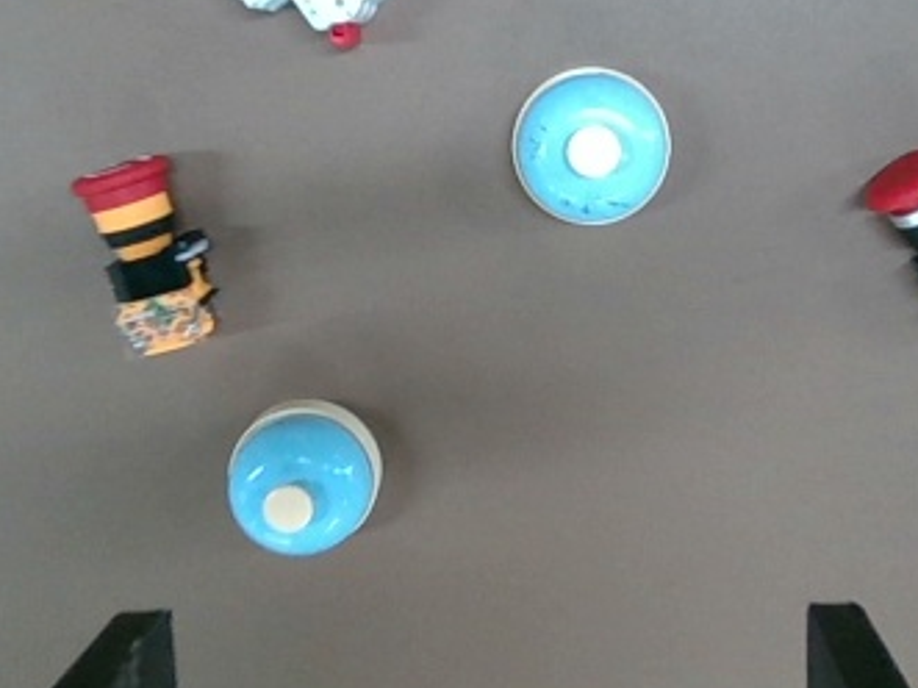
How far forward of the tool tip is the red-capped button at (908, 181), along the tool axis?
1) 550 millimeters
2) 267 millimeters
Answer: 2
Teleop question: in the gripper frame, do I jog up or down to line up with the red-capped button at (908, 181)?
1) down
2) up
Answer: 2
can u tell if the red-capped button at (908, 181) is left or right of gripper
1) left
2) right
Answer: 2
